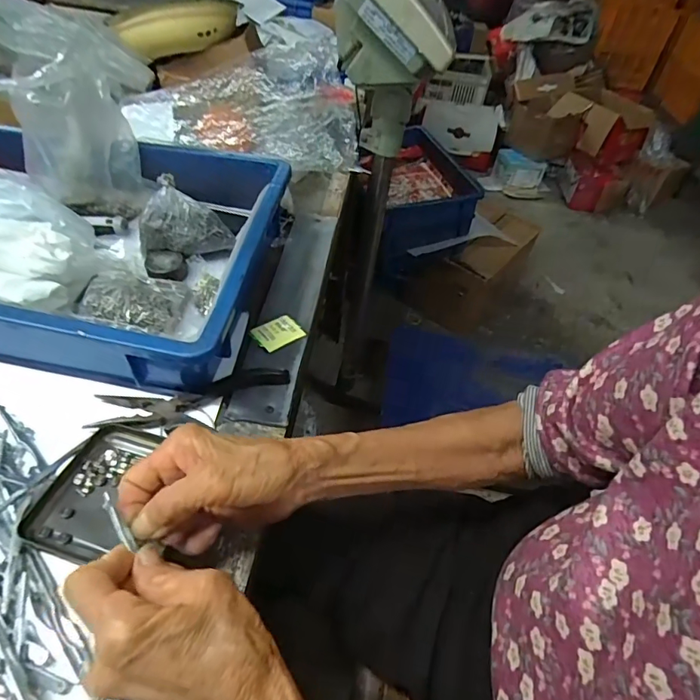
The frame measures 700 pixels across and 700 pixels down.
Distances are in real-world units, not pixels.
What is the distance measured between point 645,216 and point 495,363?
1.560 meters

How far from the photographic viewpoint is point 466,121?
97.10 inches

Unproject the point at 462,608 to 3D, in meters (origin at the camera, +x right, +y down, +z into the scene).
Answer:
(0.096, 0.221, 0.409)

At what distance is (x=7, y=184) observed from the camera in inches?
15.46

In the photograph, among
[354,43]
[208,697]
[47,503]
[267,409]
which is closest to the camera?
[208,697]

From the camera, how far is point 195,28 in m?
0.744

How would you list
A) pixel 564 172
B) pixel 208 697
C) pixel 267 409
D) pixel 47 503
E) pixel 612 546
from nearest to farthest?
pixel 208 697, pixel 612 546, pixel 47 503, pixel 267 409, pixel 564 172

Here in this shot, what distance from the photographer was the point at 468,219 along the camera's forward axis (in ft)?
4.099

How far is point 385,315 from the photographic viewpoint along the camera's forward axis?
1465 mm

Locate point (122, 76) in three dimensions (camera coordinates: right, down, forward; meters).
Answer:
(-0.369, -0.444, 0.776)

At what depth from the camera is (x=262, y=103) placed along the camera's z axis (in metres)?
0.671

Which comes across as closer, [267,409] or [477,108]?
[267,409]

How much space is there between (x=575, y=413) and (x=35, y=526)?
365 mm

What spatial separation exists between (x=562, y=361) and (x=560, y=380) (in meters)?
1.101

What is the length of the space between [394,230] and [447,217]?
139 mm

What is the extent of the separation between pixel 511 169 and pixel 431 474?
245.1 cm

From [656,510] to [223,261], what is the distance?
17.14 inches

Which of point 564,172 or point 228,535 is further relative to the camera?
point 564,172

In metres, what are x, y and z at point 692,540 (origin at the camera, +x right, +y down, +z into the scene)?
(0.150, 0.083, 0.209)

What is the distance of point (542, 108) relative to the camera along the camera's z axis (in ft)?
8.075

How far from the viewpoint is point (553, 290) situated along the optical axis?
1818 mm

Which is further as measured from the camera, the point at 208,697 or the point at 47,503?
the point at 47,503

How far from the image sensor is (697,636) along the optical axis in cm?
19.1
